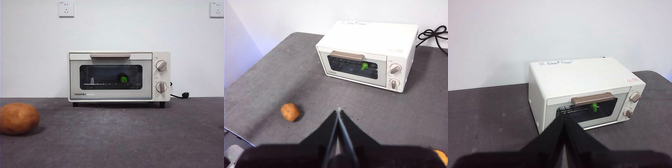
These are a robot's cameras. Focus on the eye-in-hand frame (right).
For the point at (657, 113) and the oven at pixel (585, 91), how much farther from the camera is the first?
roughly 0.269 m
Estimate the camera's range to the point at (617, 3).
roughly 0.794 m
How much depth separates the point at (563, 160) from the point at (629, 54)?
roughly 0.458 m
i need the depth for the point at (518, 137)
roughly 0.598 m
